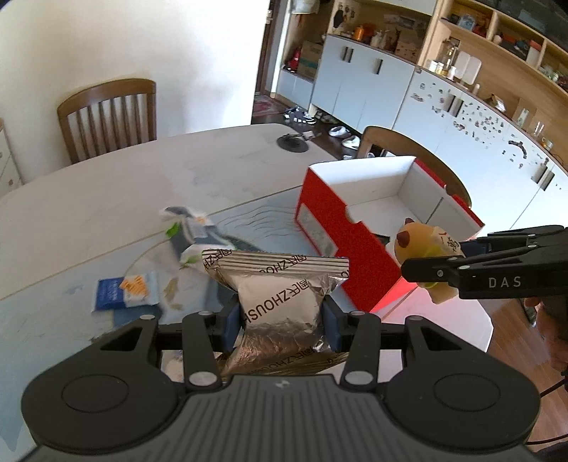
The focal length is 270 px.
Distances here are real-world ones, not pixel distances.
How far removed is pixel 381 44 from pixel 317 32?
73.6cm

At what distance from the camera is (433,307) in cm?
37.9

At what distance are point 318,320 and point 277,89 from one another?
3.33 meters

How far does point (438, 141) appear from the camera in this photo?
164.1cm

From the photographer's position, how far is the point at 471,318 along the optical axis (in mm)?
373

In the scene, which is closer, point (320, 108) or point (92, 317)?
point (92, 317)

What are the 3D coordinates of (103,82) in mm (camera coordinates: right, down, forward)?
(-748, -649, 790)

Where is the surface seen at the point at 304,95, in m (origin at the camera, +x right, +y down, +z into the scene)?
(0.249, -1.541, 2.606)

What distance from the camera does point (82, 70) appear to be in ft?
2.25

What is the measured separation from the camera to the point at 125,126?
980mm

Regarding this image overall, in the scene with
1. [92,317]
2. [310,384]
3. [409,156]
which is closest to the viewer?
[310,384]

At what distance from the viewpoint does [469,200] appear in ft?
2.12

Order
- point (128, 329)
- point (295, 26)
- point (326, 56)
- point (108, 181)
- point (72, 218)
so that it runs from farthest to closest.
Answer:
point (295, 26) → point (326, 56) → point (108, 181) → point (72, 218) → point (128, 329)

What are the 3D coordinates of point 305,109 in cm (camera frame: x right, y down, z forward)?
(26.2, -139.2, 267.5)

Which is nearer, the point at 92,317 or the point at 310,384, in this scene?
the point at 310,384

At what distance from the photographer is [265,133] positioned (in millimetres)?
664

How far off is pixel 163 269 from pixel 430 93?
2.06 m

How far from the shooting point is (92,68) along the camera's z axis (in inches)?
28.12

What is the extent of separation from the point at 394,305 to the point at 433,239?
0.22 metres

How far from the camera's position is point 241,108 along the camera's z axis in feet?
4.40

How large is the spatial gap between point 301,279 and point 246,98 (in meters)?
1.41

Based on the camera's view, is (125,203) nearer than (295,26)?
Yes

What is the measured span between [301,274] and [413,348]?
0.09 metres
